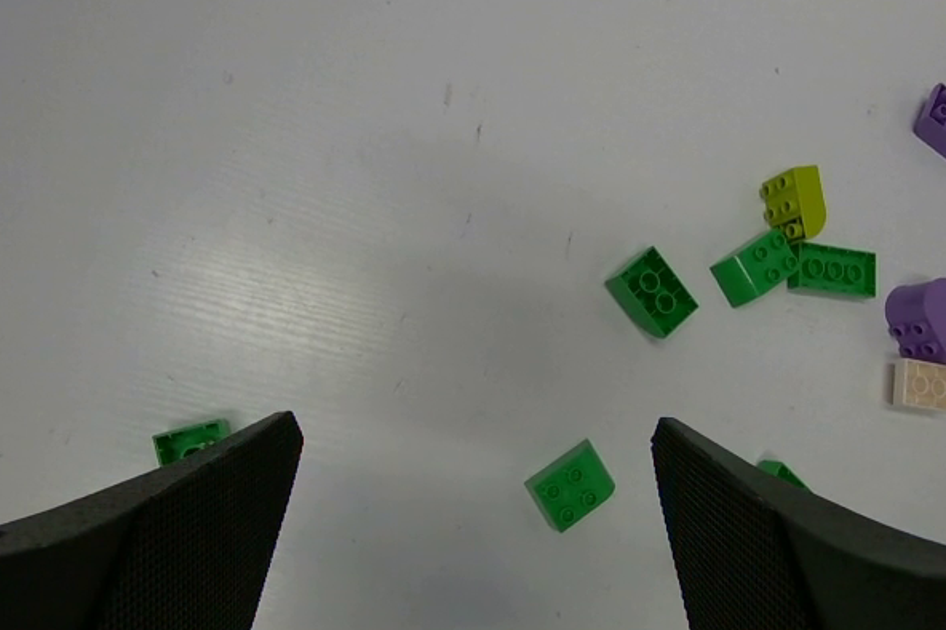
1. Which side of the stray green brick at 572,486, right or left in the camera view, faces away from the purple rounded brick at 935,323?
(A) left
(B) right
(A) left
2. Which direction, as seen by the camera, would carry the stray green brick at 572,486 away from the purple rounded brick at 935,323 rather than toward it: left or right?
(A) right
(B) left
(B) left
